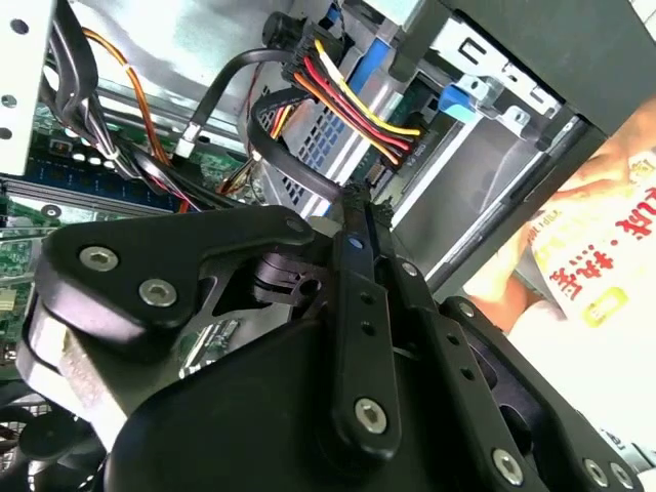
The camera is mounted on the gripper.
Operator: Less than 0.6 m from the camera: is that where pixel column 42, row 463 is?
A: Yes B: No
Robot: A: Yes
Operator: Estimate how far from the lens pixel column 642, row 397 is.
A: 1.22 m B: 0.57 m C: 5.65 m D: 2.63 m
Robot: B: 0.57 m
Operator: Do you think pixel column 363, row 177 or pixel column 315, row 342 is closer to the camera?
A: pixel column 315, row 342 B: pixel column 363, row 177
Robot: A: pixel column 315, row 342
